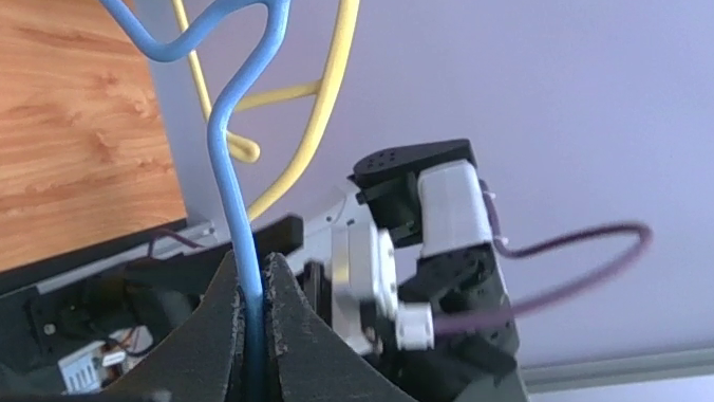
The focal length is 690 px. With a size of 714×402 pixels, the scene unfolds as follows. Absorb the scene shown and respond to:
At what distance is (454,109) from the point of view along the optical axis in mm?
902

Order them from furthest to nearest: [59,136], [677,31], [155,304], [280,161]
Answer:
[280,161], [677,31], [59,136], [155,304]

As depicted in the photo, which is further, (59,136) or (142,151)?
(142,151)

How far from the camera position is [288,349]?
0.307 feet

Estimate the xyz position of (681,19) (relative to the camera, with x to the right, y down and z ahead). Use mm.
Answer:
(361, -205, 821)

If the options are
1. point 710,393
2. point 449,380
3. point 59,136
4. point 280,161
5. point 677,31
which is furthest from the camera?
point 710,393

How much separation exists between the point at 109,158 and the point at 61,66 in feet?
0.419

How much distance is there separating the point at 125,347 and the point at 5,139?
0.901 feet

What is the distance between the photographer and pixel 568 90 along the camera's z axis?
0.864 m

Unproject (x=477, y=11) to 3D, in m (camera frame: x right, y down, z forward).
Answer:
(0.147, -0.237, 0.876)

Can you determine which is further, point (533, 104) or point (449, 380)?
point (533, 104)

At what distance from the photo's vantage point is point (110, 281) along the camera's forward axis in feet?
2.323

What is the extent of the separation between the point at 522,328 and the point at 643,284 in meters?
0.153

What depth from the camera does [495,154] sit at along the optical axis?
0.898 meters

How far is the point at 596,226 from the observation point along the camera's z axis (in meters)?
0.881

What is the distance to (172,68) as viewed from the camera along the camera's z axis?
0.967m

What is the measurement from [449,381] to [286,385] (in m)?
0.336

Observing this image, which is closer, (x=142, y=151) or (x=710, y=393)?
(x=142, y=151)

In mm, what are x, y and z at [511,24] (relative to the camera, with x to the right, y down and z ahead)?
(186, -217, 870)

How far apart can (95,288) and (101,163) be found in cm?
18.3

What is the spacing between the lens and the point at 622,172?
2.830 feet

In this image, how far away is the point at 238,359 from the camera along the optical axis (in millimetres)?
93

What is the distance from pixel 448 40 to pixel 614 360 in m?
0.445
